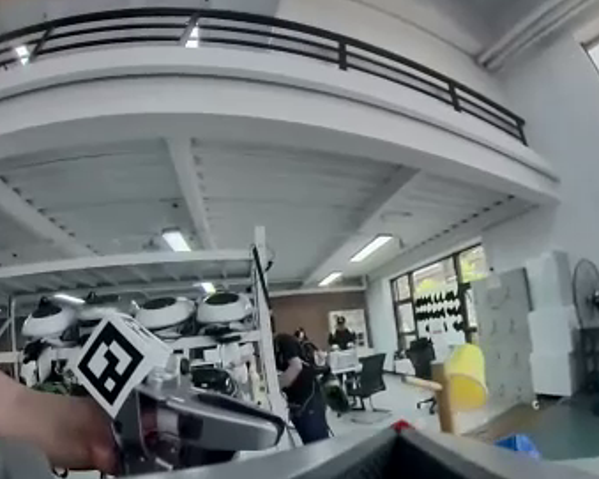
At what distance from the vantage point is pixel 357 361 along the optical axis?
13.082ft

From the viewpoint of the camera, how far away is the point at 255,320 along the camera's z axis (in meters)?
1.495

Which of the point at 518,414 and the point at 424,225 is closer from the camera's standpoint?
the point at 518,414

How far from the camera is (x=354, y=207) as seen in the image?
3410mm

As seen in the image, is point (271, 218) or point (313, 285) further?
point (313, 285)

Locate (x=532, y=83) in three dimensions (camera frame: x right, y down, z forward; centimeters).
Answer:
(300.2, -250.2, 269.7)

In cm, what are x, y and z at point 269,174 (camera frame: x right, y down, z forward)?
(-29.9, -62.6, 272.9)

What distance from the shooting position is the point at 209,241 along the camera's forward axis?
3678 millimetres

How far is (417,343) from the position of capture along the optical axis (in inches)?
148.73

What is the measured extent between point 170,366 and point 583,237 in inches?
143.11

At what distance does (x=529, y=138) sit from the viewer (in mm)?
2739

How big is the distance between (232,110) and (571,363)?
362.8 centimetres

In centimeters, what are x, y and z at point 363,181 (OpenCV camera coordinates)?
(64.8, -64.0, 285.0)

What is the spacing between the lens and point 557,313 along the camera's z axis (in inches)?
70.47

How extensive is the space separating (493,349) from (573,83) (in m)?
3.813

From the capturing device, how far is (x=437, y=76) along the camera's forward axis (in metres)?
2.565

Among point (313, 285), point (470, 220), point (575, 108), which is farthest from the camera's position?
point (313, 285)

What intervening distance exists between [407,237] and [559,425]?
3.756 m

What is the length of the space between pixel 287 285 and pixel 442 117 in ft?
13.425

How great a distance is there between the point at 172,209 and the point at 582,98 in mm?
5050

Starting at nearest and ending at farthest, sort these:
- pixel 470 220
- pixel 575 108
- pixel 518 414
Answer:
pixel 518 414, pixel 575 108, pixel 470 220

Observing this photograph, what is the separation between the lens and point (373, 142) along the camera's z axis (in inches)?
72.42

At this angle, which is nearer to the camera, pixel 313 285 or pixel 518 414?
pixel 518 414
